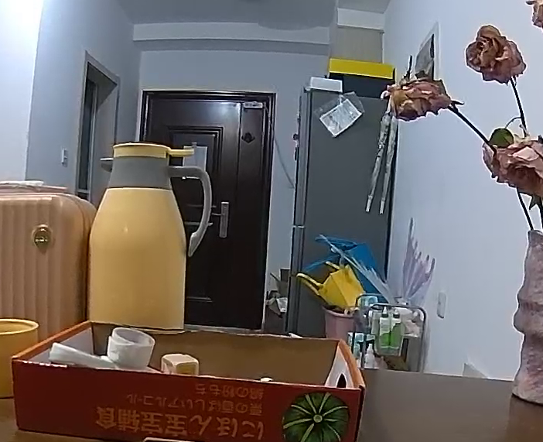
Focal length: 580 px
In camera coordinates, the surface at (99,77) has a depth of 4.14 metres.
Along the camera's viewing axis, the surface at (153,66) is 5.11 metres out.
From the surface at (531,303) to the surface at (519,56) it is 0.34 metres.
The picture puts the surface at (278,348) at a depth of 0.71 metres.
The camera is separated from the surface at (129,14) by 4.65 metres.
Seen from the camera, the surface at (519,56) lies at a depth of 0.66 metres.
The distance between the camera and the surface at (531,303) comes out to 0.75 metres.
